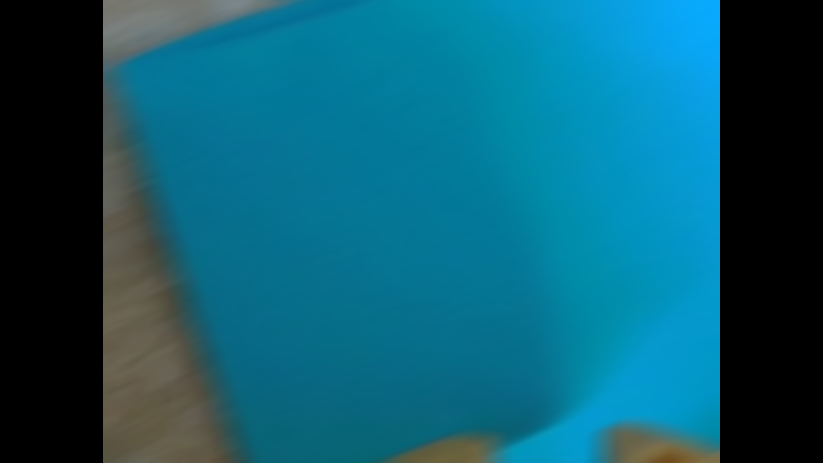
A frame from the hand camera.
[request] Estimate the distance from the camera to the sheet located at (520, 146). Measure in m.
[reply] 0.082 m
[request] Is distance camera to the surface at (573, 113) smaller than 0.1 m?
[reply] Yes
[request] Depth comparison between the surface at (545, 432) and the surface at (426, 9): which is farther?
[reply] The surface at (545, 432)
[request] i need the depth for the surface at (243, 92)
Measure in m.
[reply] 0.065 m
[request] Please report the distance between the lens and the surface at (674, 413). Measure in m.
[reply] 0.115 m
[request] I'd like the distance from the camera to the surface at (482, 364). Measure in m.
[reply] 0.091 m
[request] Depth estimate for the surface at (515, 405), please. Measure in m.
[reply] 0.096 m
